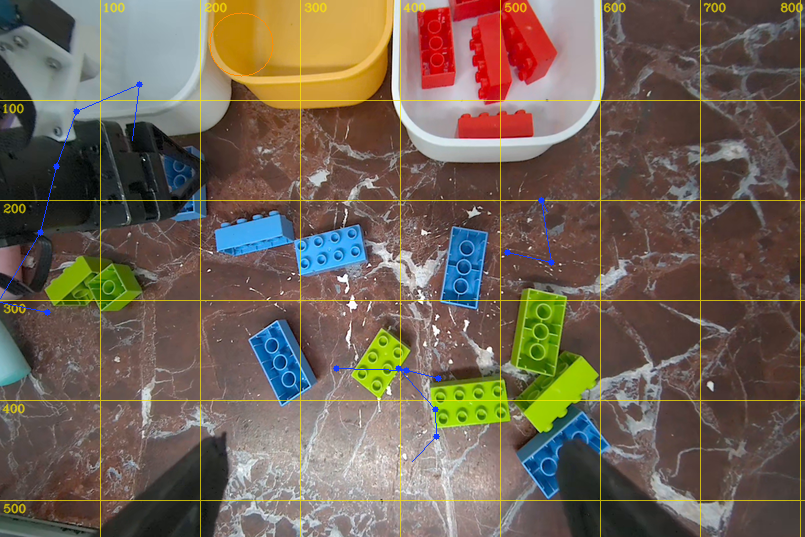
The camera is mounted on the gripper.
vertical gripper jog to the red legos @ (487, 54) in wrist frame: 11 centimetres up
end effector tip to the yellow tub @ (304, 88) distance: 29 centimetres
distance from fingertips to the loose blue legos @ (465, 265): 23 centimetres
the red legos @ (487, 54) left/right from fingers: 9 centimetres right
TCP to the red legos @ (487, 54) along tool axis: 29 centimetres
